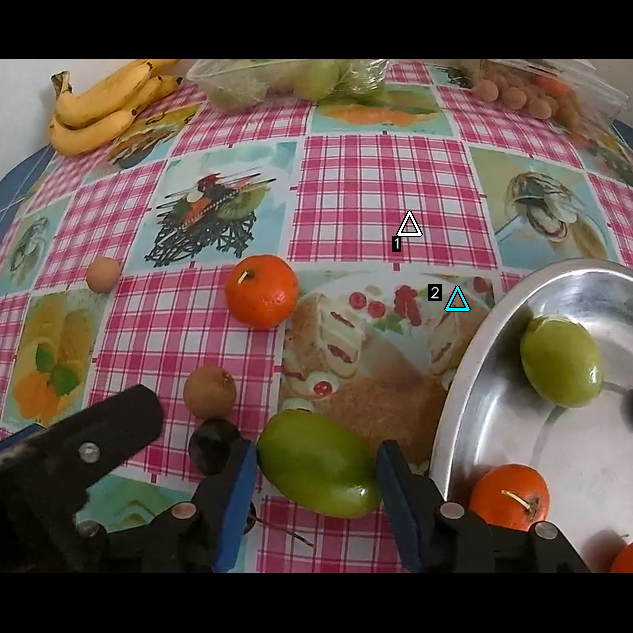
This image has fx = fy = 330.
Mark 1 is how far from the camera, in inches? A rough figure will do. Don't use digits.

Eight inches

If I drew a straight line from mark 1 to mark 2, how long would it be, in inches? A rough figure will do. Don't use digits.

Two inches

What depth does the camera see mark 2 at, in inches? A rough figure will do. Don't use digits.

Seven inches

